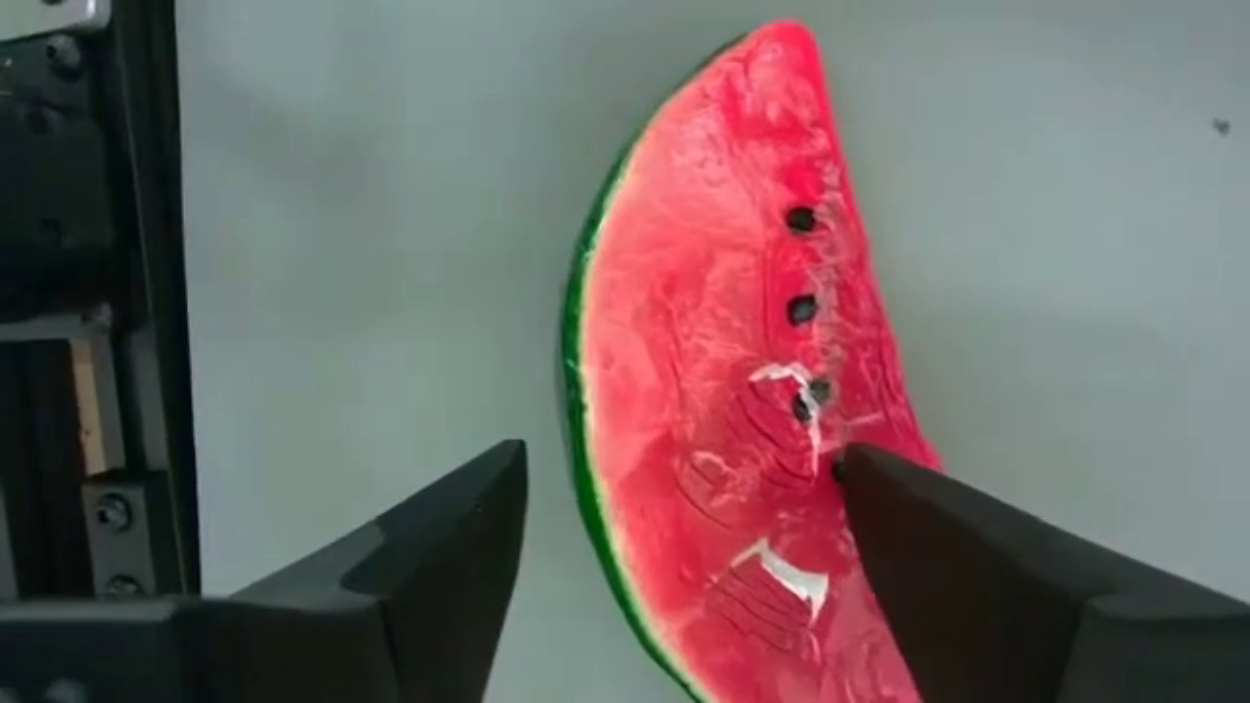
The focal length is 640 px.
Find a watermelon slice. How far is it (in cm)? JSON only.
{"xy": [723, 372], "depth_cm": 9.9}
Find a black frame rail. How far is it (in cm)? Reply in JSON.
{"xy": [88, 293], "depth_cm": 14.3}
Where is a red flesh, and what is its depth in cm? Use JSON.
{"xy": [752, 469], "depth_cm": 10.0}
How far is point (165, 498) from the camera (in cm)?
15.2
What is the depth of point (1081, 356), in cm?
11.7
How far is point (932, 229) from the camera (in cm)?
12.0
